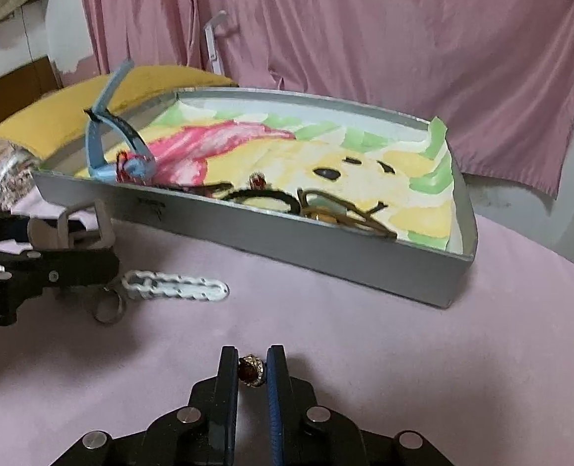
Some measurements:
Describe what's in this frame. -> A shallow open container with a colourful interior and some loops and small items in it sits on a pinkish surface, with black gripper jaws at the bottom and more black hardware at the left.
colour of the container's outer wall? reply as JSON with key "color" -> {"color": "gray"}
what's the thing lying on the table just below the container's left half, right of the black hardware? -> a pale strip with holes in it
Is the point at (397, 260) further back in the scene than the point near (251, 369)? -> Yes.
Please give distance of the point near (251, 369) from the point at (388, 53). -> 1220 mm.
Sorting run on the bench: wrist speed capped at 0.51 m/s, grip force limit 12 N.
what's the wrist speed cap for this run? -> 0.51 m/s
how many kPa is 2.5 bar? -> 2.5 bar is 250 kPa.
